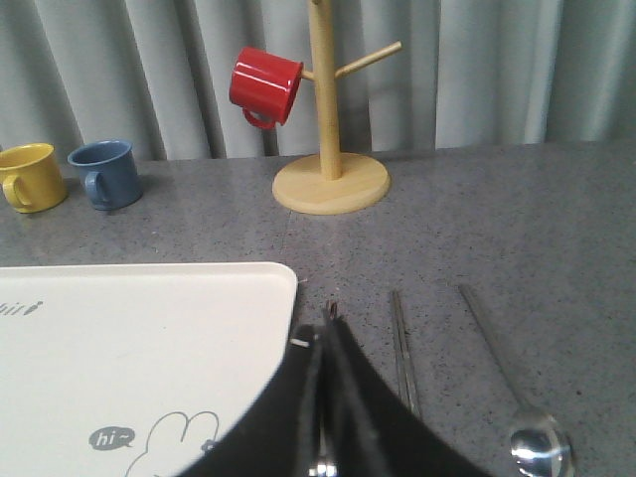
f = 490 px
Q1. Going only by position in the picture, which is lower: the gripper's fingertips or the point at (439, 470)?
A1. In the picture, the point at (439, 470) appears lower than the gripper's fingertips.

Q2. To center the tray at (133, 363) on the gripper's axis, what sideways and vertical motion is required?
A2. You'd move 0.149 m to the left and 0.168 m down.

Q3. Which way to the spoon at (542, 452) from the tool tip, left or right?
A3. Right, I think.

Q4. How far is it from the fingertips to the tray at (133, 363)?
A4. 0.321 m.

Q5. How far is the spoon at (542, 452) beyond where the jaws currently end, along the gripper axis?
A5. That'd be 0.140 m.

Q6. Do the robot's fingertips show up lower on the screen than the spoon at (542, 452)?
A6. No.

